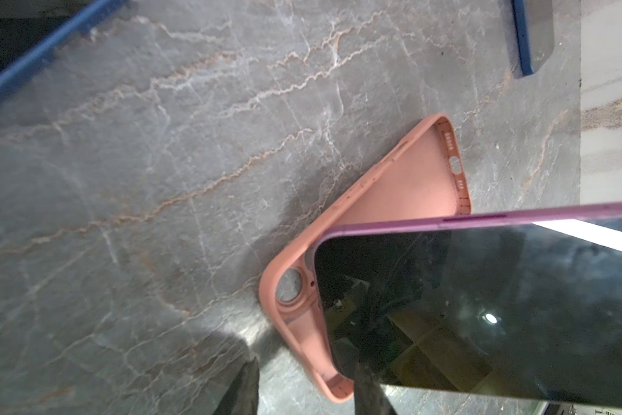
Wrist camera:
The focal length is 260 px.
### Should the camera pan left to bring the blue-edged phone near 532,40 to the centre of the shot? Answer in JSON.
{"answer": "no"}

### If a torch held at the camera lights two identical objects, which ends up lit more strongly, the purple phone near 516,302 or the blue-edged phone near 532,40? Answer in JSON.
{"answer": "the purple phone"}

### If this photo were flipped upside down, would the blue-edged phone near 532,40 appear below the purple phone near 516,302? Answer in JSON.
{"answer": "yes"}

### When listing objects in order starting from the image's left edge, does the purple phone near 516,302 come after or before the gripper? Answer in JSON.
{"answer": "after"}

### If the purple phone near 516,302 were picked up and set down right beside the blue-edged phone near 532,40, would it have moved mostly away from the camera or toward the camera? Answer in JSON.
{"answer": "away from the camera"}

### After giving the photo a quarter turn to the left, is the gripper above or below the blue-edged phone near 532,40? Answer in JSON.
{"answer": "below"}

